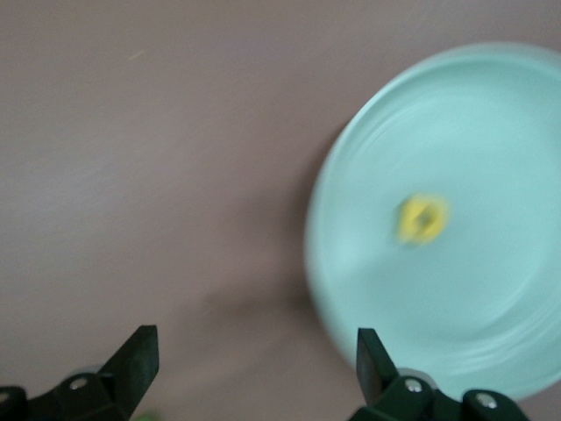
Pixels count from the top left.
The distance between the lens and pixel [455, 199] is 20.8 centimetres.
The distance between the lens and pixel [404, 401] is 9.7 centimetres.
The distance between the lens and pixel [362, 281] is 20.5 centimetres.
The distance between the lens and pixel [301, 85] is 20.2 centimetres.
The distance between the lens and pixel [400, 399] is 9.8 centimetres.
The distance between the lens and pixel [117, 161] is 19.8 centimetres.
